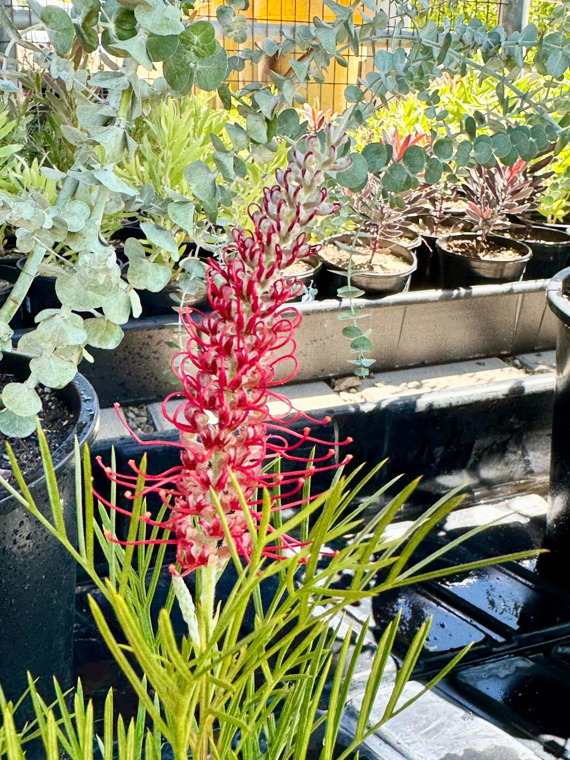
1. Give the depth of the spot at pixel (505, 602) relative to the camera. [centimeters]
It's roughly 143.7 cm from the lens.
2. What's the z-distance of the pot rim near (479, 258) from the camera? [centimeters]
The camera is 185.4 cm from the pot rim near (479, 258).
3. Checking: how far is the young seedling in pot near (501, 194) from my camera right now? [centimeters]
It's about 191.6 cm away.
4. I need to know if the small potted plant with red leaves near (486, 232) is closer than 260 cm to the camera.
Yes.
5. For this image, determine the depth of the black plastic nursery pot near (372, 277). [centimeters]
I'd say 176.5 cm.
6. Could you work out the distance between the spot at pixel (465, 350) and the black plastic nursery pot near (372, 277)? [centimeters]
It's about 19.3 cm.
